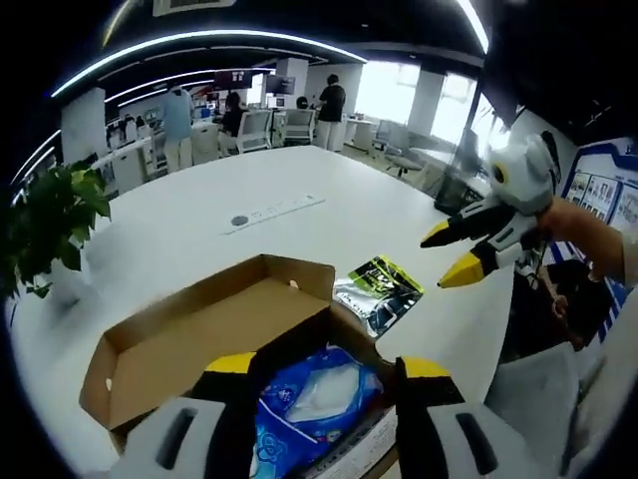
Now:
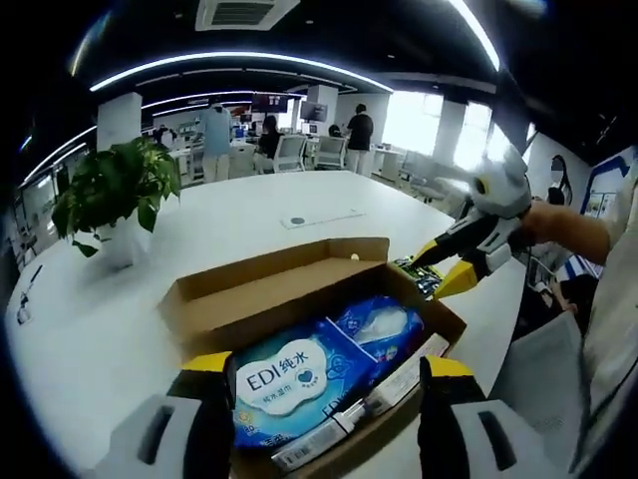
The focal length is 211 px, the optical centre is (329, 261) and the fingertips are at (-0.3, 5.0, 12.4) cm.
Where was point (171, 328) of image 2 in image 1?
[94, 416]
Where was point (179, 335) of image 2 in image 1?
[104, 425]
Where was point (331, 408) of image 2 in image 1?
out of view
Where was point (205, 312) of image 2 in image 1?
[129, 383]
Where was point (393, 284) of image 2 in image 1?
[341, 334]
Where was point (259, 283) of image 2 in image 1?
[191, 322]
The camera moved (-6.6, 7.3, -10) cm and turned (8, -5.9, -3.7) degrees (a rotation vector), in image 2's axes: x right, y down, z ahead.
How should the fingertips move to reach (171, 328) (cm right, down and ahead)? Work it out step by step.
Same point in image 1: (94, 416)
Lens distortion: too large to triangulate
Depth ≈ 15.5 cm
Right of the camera ≈ -15.3 cm
Down from the camera ≈ 6.6 cm
From the fingertips = (right, down, depth) - fingertips = (-15.3, 6.6, 15.5) - (-0.3, 5.0, 12.4) = (-15.0, 1.6, 3.1) cm
Would the fingertips close on that exact spot? no
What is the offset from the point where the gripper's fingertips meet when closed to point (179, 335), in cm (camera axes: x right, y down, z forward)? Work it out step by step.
Same point in image 1: (104, 425)
Lens distortion: too large to triangulate
Depth ≈ 16.3 cm
Right of the camera ≈ -15.0 cm
Down from the camera ≈ 7.5 cm
From the fingertips = (right, down, depth) - fingertips = (-15.0, 7.5, 16.3) - (-0.3, 5.0, 12.4) = (-14.7, 2.5, 3.9) cm
Would the fingertips close on that exact spot? no
